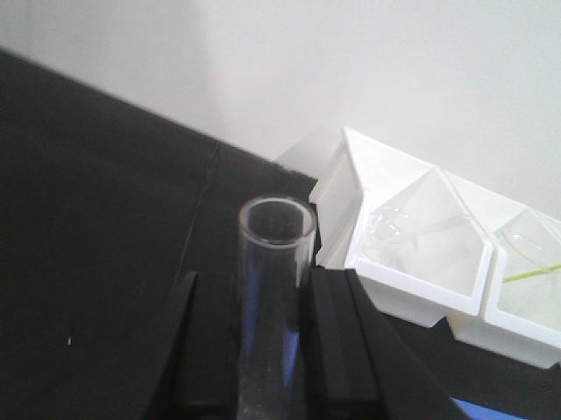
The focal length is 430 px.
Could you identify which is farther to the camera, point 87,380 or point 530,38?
point 530,38

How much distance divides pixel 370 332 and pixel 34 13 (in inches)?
25.66

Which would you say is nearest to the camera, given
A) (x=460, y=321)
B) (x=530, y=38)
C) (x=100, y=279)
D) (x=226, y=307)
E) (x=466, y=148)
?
(x=226, y=307)

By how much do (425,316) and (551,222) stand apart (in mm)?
317

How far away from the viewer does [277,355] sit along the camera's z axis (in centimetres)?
10.7

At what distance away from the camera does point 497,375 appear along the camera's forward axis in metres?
0.467

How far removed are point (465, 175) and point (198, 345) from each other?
688 mm

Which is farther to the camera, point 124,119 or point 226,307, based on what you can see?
point 124,119

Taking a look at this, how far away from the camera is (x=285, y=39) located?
23.23 inches

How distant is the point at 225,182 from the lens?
572mm

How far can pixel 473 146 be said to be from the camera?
664 mm

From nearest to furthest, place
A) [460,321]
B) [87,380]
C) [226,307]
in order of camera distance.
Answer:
[87,380]
[226,307]
[460,321]

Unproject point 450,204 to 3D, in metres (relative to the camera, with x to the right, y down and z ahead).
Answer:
(0.224, 0.013, 0.536)

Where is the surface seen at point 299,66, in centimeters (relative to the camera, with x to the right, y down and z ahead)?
(4.3, -17.8, 60.8)

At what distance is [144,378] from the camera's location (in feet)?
0.228

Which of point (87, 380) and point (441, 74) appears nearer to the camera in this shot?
point (87, 380)

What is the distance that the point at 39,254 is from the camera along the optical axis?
1.188ft

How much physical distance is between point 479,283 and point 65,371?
15.15 inches

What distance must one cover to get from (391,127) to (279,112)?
17.0 centimetres

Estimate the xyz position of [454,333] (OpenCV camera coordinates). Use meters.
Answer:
(0.209, 0.158, 0.493)

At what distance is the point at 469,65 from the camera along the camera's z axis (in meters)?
0.602

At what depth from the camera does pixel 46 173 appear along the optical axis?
1.468ft

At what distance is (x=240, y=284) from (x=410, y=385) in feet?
0.145
